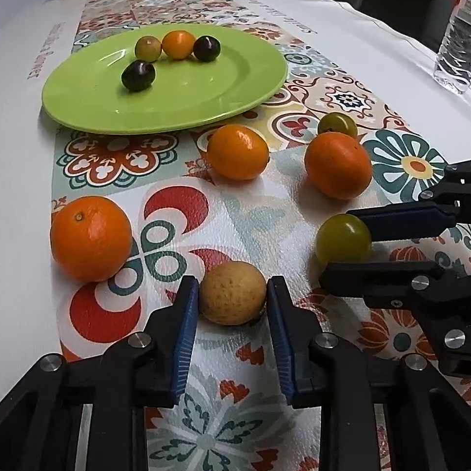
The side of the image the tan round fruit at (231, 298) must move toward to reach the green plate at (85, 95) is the left.
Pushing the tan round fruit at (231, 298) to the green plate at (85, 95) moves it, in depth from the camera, farther
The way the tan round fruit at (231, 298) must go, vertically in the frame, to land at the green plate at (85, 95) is up.
